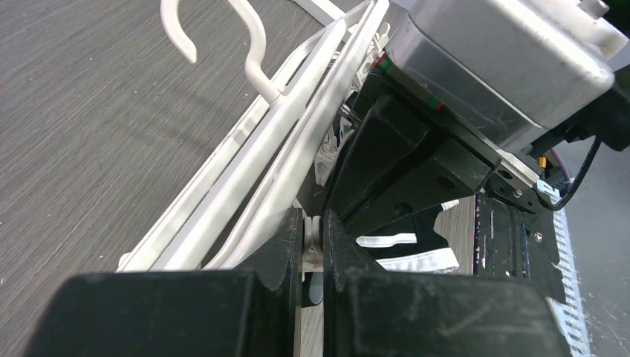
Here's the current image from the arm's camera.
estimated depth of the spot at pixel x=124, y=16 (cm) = 35.5
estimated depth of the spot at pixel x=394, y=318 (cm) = 3.2
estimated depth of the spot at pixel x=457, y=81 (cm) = 7.2
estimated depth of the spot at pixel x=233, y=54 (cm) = 37.8
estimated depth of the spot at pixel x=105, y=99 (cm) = 29.5
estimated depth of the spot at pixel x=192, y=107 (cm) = 32.0
